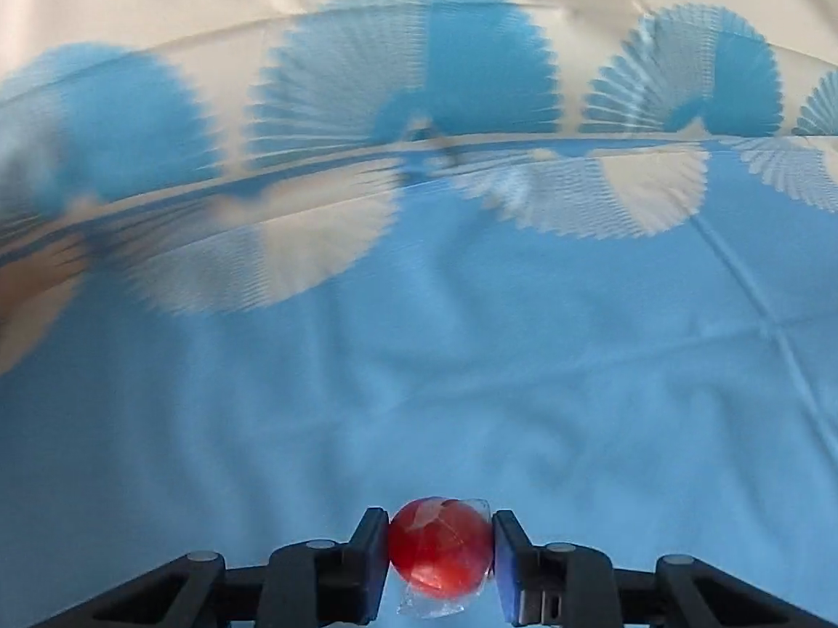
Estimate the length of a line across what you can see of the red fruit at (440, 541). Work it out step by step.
True span: about 2.7 cm
Edge pixels: (440, 498), (440, 599)
Apparent span = 599 - 498 = 101 px
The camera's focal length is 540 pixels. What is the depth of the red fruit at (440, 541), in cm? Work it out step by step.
Distance from the camera = focal length * true span / apparent span = 540 * 2.7 / 101 = 14.4 cm
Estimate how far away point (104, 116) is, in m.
0.335
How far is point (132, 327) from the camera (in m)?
0.370
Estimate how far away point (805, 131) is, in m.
0.501
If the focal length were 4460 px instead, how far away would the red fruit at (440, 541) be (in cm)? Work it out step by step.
Distance from the camera = focal length * true span / apparent span = 4460 * 2.7 / 101 = 119.2 cm
